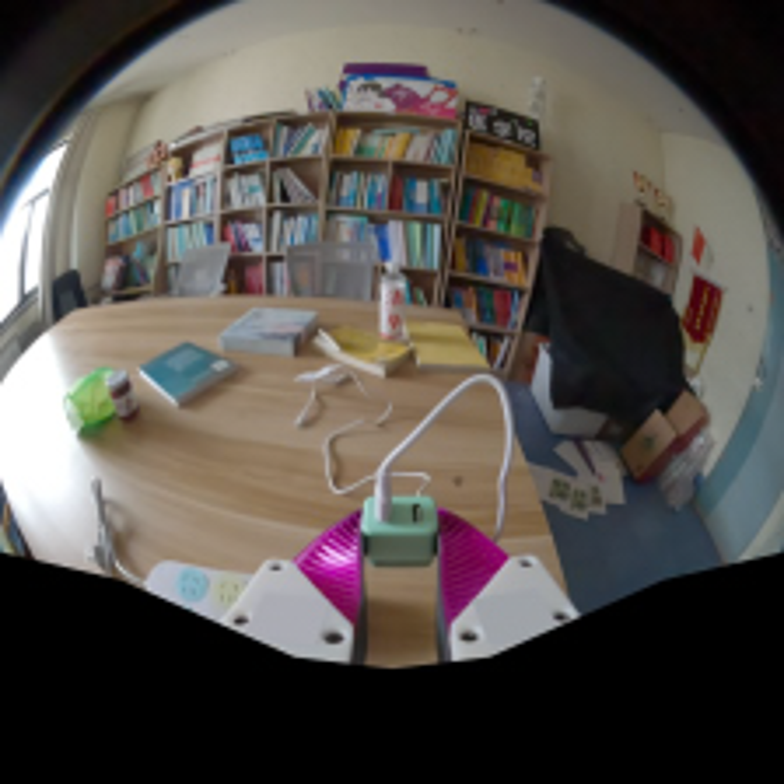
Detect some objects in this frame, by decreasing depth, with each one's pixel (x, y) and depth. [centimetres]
1. wooden bookshelf: [425, 281], 191.8 cm
2. gray chair: [201, 271], 174.7 cm
3. cardboard box: [579, 421], 152.4 cm
4. wooden bookshelf: [512, 169], 146.9 cm
5. gray chair: [341, 271], 145.6 cm
6. yellow book: [400, 141], 144.3 cm
7. yellow book: [439, 348], 76.3 cm
8. yellow book: [348, 344], 72.0 cm
9. gray book: [264, 330], 70.5 cm
10. white bottle: [393, 285], 70.4 cm
11. white charging cable: [327, 376], 62.0 cm
12. teal book: [180, 372], 55.4 cm

